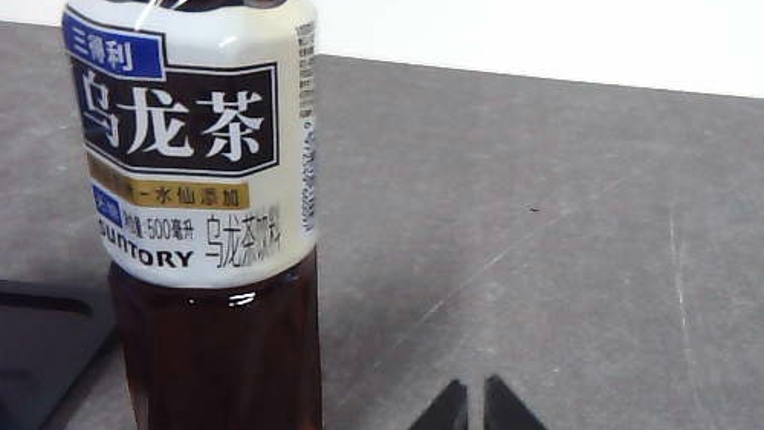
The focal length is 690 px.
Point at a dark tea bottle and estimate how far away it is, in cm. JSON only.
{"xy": [208, 210], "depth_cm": 17.6}
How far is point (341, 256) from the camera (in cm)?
38.4
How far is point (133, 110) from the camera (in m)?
0.163
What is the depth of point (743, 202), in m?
0.503
